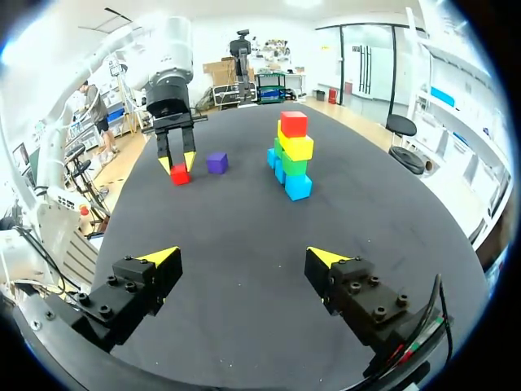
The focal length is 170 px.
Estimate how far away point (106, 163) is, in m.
2.245
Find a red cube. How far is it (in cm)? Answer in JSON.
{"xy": [294, 121], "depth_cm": 21.0}
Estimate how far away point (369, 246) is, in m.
0.176
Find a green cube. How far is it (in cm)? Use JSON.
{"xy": [291, 167], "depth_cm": 24.1}
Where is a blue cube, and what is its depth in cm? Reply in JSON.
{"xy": [299, 185], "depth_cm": 24.3}
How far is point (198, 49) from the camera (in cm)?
280.3
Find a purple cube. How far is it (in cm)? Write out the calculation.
Pixel: (217, 160)
Opposite edges: (217, 152), (217, 173)
Size in pixels = 173 - 152 = 21 px
Physical size: about 3.9 cm
Depth = focal length * physical size / size in pixels = 170 * 3.9 / 21 = 31.6 cm
